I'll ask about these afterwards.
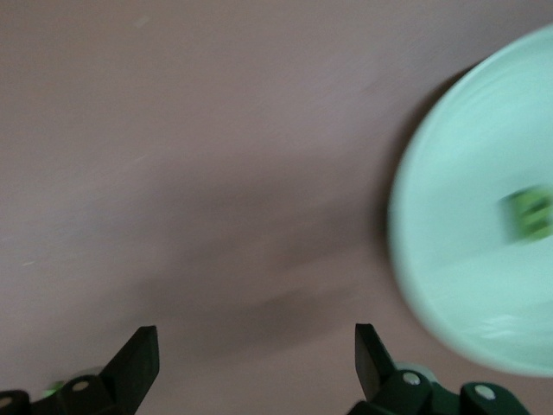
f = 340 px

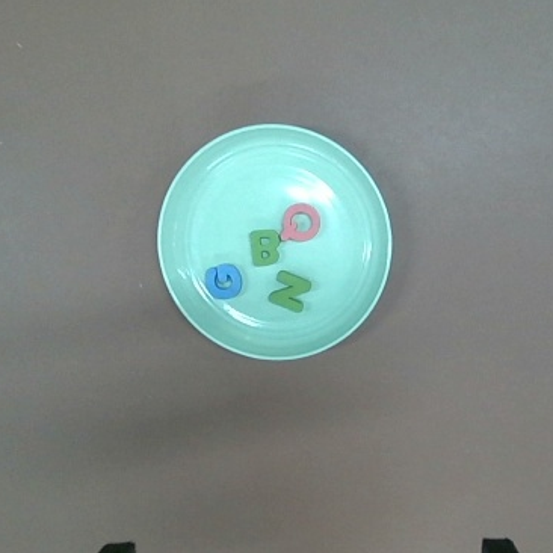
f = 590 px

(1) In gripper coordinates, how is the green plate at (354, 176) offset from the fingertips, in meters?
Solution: right by 0.019 meters, up by 0.156 meters, forward by 0.344 meters
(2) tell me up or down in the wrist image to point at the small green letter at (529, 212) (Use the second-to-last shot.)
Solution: up
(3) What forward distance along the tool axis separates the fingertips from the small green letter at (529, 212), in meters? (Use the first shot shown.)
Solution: 0.038 meters
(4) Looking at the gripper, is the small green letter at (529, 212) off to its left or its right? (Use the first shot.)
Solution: right
